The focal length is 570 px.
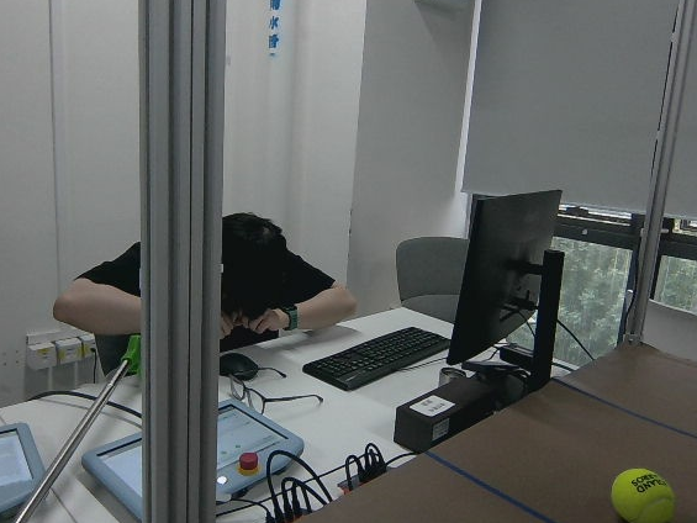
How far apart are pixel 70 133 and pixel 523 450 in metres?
1.589

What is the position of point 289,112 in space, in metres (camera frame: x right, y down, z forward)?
(-0.260, -0.653, 2.495)

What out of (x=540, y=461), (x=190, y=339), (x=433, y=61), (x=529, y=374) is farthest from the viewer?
(x=433, y=61)

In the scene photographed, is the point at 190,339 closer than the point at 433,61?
Yes

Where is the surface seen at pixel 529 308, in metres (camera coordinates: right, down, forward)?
(0.401, 0.105, 1.280)

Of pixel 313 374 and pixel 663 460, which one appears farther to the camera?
pixel 313 374

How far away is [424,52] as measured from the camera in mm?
2553

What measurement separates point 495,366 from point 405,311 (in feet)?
1.668

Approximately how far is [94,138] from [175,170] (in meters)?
1.537

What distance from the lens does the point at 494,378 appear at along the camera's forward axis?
3.775 feet

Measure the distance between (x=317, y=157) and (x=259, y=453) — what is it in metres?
1.749

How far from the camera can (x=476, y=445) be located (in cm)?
82.3

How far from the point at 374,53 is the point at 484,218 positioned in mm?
1522

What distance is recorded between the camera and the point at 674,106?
4.194ft

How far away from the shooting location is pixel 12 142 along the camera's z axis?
164.8cm

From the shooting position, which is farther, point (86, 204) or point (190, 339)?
point (86, 204)

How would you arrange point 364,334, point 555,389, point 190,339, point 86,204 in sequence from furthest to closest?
point 86,204 > point 364,334 > point 555,389 > point 190,339

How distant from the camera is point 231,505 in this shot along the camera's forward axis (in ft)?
2.610

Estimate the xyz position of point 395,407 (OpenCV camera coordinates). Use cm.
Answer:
(9.1, 28.4, 112.0)

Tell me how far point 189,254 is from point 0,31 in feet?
4.996

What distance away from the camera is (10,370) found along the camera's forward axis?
1.770 m

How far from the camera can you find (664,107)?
4.251 ft

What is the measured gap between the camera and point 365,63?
228.0cm
